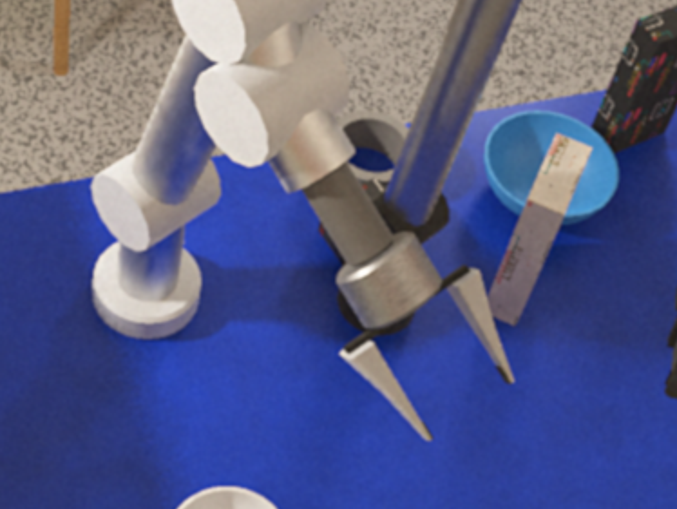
distance camera to point [444, 435] = 5 ft.
the box at [650, 78] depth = 5 ft.
point [263, 504]/point [672, 11] farther from lens = Point [672, 11].
range to point [533, 149] = 6 ft.
farther target (point [475, 73], point [379, 337]) = Point [379, 337].
camera-to-point [192, 305] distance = 5 ft.
